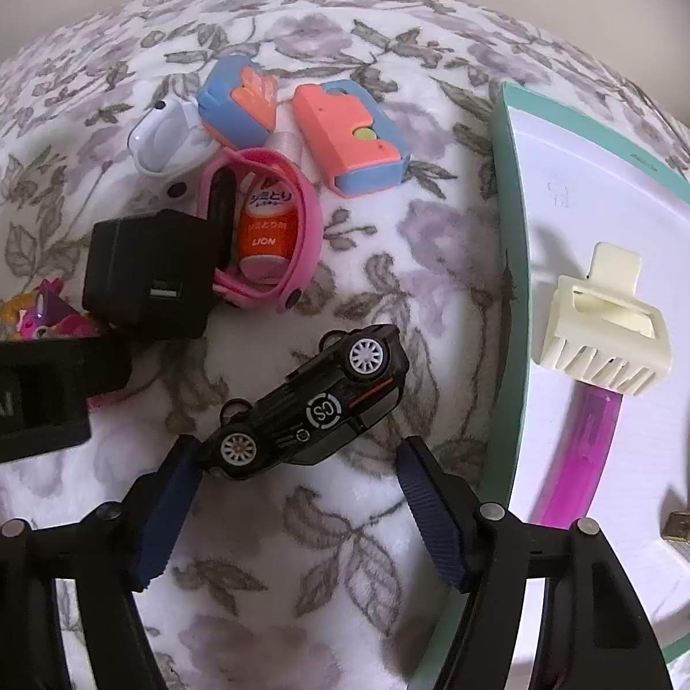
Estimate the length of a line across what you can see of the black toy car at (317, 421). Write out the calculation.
Physical size ≈ 2.7 cm
Edge pixels: (287, 376), (337, 450)
Size in pixels = √((337 - 287)² + (450 - 376)²) = 89 px
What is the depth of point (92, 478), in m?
0.127
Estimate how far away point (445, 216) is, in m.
0.141
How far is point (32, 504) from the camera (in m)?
0.125
